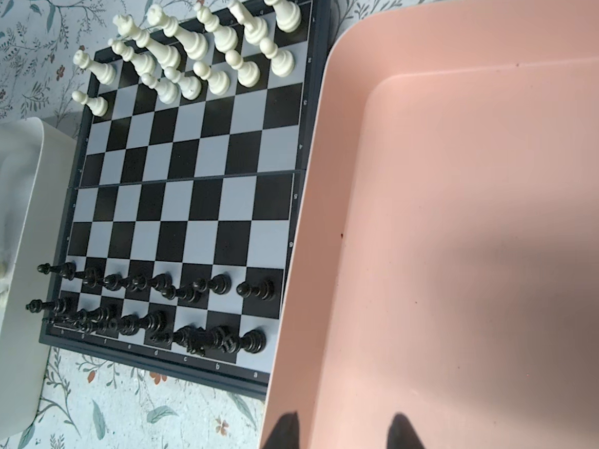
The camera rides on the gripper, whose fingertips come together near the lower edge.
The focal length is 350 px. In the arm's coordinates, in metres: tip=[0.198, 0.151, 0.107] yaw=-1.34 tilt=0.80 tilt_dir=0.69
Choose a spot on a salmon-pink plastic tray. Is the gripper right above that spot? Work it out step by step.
Salmon-pink plastic tray: at (561, 271)
Spot straight below the gripper: (417, 382)
Error right in the image ≈ 0.071 m
Error up in the image ≈ 0.049 m
Image right, in the arm's axes = (cos(yaw), sin(yaw)) = (cos(-1.34), sin(-1.34)) = (0.229, -0.973)
Image up, in the arm's axes = (-sin(yaw), cos(yaw)) = (0.973, 0.229)
Move = error right × image right + error up × image up = 0.071 × (0.229, -0.973) + 0.049 × (0.973, 0.229) = (0.064, -0.058) m
Goal = tip + move = (0.198, 0.151) + (0.064, -0.058) = (0.262, 0.093) m
Distance to move = √(0.064² + (-0.058)²) = 0.086 m
Lined up (within 0.02 m)? 0.086 ≥ 0.02, so no
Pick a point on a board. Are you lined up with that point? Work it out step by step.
Board: at (188, 173)
Spot straight below the gripper: (417, 382)
Error right in the image ≈ -0.151 m
Error up in the image ≈ 0.126 m
Image right, in the arm's axes = (cos(yaw), sin(yaw)) = (cos(-1.34), sin(-1.34)) = (0.229, -0.973)
Image up, in the arm's axes = (-sin(yaw), cos(yaw)) = (0.973, 0.229)
Move = error right × image right + error up × image up = -0.151 × (0.229, -0.973) + 0.126 × (0.973, 0.229) = (0.088, 0.176) m
Goal = tip + move = (0.198, 0.151) + (0.088, 0.176) = (0.286, 0.327) m
Distance to move = √(0.088² + 0.176²) = 0.197 m
Lined up (within 0.02 m)? 0.197 ≥ 0.02, so no
